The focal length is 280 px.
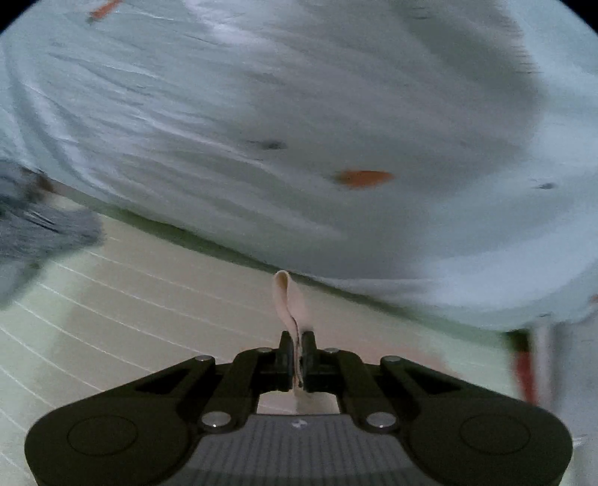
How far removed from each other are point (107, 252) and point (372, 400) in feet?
1.454

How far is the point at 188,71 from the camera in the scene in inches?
10.17

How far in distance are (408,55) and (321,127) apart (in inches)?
5.51

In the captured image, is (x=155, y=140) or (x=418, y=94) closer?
(x=418, y=94)

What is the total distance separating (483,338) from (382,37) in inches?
25.16

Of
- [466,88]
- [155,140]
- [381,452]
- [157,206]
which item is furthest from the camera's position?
[157,206]

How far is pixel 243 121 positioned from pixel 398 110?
0.599 feet

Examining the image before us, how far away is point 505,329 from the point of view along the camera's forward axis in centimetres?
50.1

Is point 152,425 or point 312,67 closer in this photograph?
point 152,425

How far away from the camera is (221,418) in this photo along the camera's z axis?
58 millimetres

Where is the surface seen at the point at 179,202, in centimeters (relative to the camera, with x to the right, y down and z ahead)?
(-17.7, -10.0, 38.3)

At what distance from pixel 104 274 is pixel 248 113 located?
29.7cm

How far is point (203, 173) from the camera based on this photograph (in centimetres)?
34.9

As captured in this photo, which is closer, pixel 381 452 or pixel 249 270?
pixel 381 452

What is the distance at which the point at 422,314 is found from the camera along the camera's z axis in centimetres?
52.7

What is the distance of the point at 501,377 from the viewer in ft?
1.521

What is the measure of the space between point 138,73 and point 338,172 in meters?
0.310

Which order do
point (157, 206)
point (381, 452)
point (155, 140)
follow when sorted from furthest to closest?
point (157, 206)
point (155, 140)
point (381, 452)

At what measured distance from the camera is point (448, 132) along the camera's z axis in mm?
272

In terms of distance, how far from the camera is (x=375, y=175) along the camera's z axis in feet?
1.058

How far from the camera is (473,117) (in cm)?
25.2

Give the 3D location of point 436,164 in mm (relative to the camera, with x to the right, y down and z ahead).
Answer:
(172, -130, 299)

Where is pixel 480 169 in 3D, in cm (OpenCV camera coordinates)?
(24.0, -13.1, 29.2)
